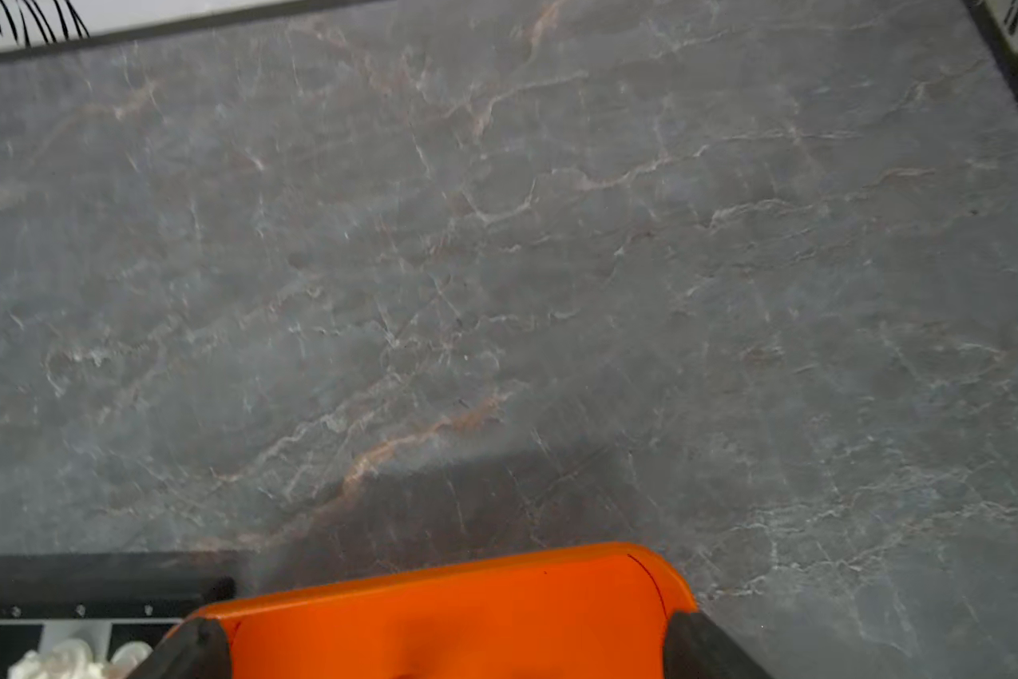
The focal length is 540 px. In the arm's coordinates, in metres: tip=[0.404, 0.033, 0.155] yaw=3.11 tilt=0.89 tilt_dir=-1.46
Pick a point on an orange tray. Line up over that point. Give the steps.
Orange tray: at (532, 635)
Spot straight below the gripper: (493, 608)
Offset right in the image ~ 0.016 m
Offset up in the image ~ -0.009 m
Image right, in the arm's axes = (cos(yaw), sin(yaw)) = (cos(3.11), sin(3.11)) = (-1.000, 0.032)
Image up, in the arm's axes = (-sin(yaw), cos(yaw)) = (-0.032, -1.000)
Move = offset right * image right + offset up * image up = 0.016 * (-1.000, 0.032) + (-0.009) * (-0.032, -1.000) = (-0.016, 0.010) m
Goal = tip + move = (0.404, 0.033) + (-0.016, 0.010) = (0.388, 0.043) m
Length of the move = sqrt((-0.016)**2 + 0.010**2) = 0.019 m
Lined up before moving (within 0.02 m)? 0.019 < 0.02, so yes
